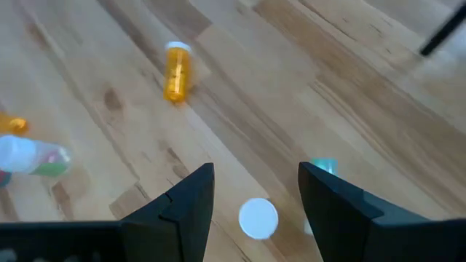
### Someone directly behind the camera, looking where it looks, wants to face the white cap @ (18, 149). Should they turn left or right?
left

### To hold on to the white cap @ (18, 149) with a single half-width crop, which side should I cut away, left or right?
right

### From the camera's view, which side of the gripper is the orange bottle @ (178, 72) on, left or right?
left

### Looking from the bottom of the picture upward, is the white cap @ (18, 149) seen later than the orange bottle @ (178, 72)?
no

